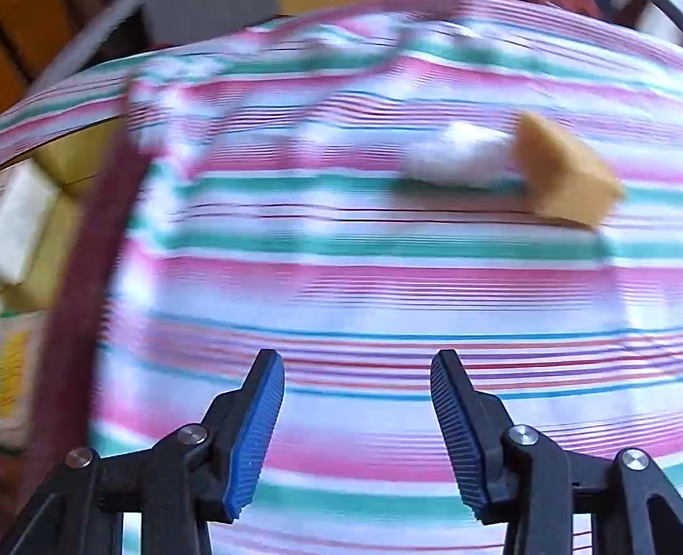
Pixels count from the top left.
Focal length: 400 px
Prompt: camera to pixel column 83, row 393 distance pls
[A] 35.8 centimetres
[B] 17.7 centimetres
Response: [B] 17.7 centimetres

Prompt: What is the distance between the camera and pixel column 302, row 244?
[A] 21.9 centimetres
[B] 14.7 centimetres
Response: [A] 21.9 centimetres

Prompt: Could you estimate how far pixel column 641, row 261 is from the camera?
[A] 35.7 centimetres
[B] 18.6 centimetres
Response: [B] 18.6 centimetres

Prompt: If you stretched a string from pixel column 83, row 393 straight to pixel column 488, row 489, how long would it be?
[A] 39.4 centimetres
[B] 10.5 centimetres
[C] 76.2 centimetres
[D] 20.4 centimetres
Response: [D] 20.4 centimetres

Prompt: Tell me the distance from the camera to pixel column 553, row 324.
[A] 18.0 centimetres
[B] 10.8 centimetres
Response: [A] 18.0 centimetres

Prompt: Depth of pixel column 488, row 489 from the viewer?
[A] 13.3 centimetres
[B] 6.7 centimetres
Response: [B] 6.7 centimetres

Prompt: Which is farther away in this picture, pixel column 318, row 404 or pixel column 241, row 114?
[A] pixel column 241, row 114
[B] pixel column 318, row 404
Response: [A] pixel column 241, row 114

Prompt: Kindly provide the distance between pixel column 641, row 261 and pixel column 318, row 404.
[A] 10.0 centimetres
[B] 5.0 centimetres
[C] 20.0 centimetres
Response: [C] 20.0 centimetres

